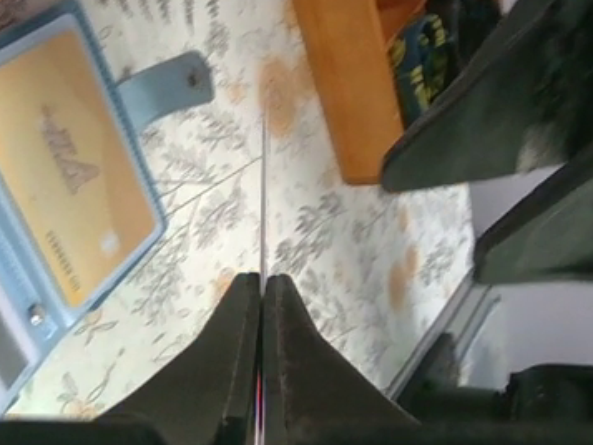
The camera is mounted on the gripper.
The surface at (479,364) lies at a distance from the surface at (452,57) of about 40.5 cm.
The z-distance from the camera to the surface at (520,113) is 23.0 cm.
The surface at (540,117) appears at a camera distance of 23.4 cm.
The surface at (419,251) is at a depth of 61.8 cm.
